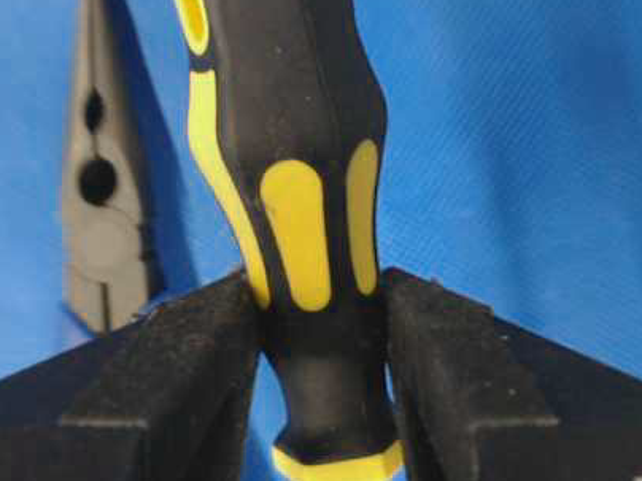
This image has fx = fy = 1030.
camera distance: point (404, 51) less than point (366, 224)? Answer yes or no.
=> No.
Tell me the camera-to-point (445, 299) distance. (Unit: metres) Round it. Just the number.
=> 0.14
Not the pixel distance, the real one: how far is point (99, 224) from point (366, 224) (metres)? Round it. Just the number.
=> 0.10
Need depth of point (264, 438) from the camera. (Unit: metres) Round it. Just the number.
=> 0.22
